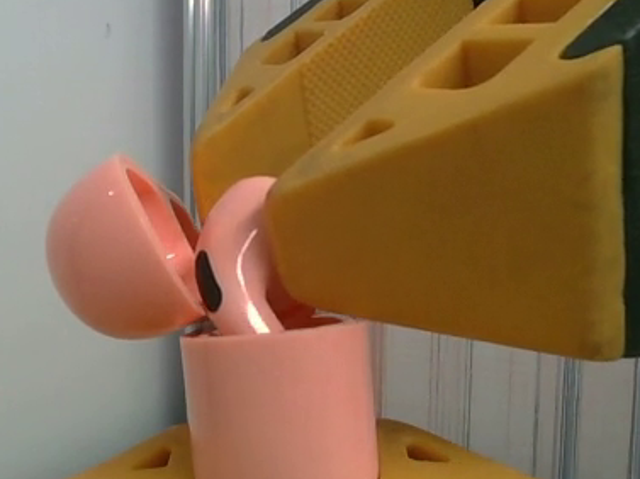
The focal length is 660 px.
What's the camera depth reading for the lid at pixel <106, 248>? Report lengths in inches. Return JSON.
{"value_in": 2.7}

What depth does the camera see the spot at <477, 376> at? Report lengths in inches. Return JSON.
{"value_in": 30.5}

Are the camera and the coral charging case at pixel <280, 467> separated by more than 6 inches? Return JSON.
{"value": false}

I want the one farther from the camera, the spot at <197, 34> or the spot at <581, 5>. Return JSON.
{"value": "spot at <197, 34>"}

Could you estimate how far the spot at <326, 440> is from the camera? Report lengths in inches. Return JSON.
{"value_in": 2.7}

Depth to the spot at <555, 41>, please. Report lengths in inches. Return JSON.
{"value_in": 2.7}

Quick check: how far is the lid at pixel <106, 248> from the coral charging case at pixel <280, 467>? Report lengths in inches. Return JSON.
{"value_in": 1.1}

